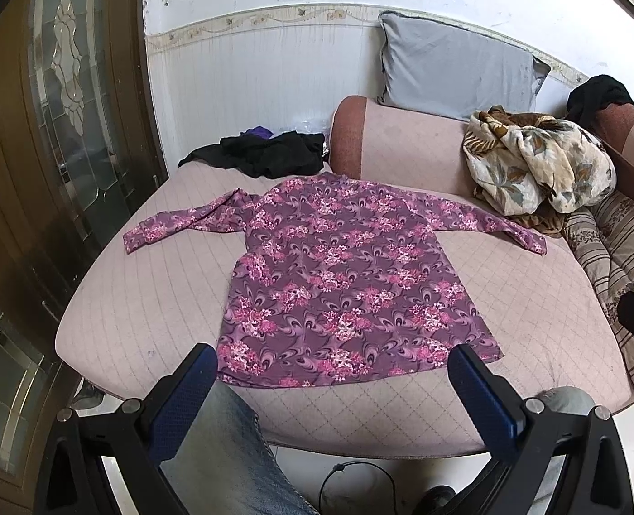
In this image, the depth of the spot at <303, 456> is roughly 0.608 m.
With the spot at <540, 189> set to zero depth, the spot at <300, 57> sits at 0.289 m.
The camera sees the spot at <351, 201> at a depth of 0.710 m.
